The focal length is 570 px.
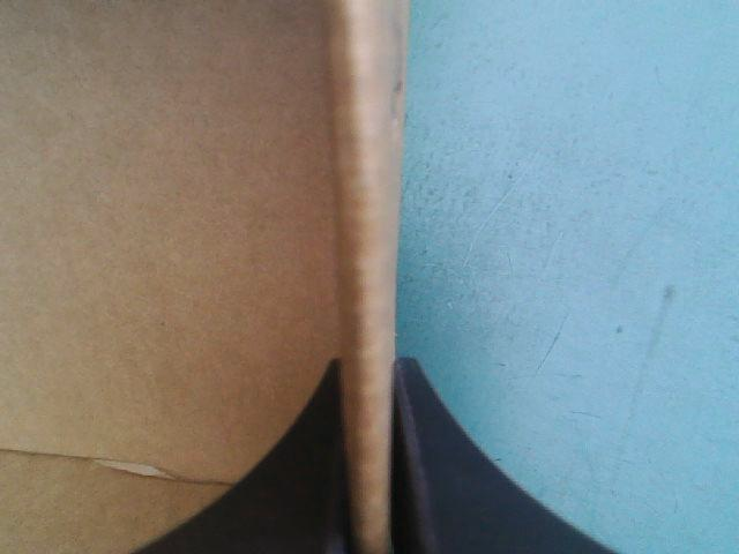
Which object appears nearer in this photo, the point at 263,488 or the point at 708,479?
the point at 263,488

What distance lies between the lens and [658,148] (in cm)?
36.5

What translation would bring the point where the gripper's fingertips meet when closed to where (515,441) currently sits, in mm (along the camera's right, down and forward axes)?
(88, 83, 224)

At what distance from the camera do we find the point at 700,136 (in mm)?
364

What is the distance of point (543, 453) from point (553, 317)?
81 millimetres

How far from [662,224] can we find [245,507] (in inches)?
13.92

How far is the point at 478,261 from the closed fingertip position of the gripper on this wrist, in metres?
0.26

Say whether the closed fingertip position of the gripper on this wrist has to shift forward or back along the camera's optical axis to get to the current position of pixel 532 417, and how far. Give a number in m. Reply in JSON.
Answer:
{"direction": "forward", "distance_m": 0.225}

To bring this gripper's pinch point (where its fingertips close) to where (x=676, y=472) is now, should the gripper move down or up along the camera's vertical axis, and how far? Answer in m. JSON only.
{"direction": "down", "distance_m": 0.097}

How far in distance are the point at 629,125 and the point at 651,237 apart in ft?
0.24

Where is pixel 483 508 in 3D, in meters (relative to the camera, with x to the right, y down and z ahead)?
(0.014, 0.031, 0.069)

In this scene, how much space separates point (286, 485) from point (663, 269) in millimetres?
340

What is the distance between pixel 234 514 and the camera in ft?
0.22

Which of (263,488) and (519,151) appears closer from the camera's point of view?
(263,488)

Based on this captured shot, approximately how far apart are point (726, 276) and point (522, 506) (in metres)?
0.34

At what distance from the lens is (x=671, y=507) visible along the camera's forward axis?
332mm

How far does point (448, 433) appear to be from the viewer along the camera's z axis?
0.09m

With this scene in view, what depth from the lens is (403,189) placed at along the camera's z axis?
37.9 cm

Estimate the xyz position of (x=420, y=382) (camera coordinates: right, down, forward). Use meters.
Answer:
(0.010, 0.025, 0.106)

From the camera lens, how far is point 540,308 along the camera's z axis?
0.36 metres

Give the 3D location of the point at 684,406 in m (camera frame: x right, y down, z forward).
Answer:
(0.187, 0.093, 0.340)

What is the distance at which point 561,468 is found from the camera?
341mm

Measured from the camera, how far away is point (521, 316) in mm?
358

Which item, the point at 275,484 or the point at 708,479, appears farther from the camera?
the point at 708,479

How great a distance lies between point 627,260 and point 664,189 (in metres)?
0.05
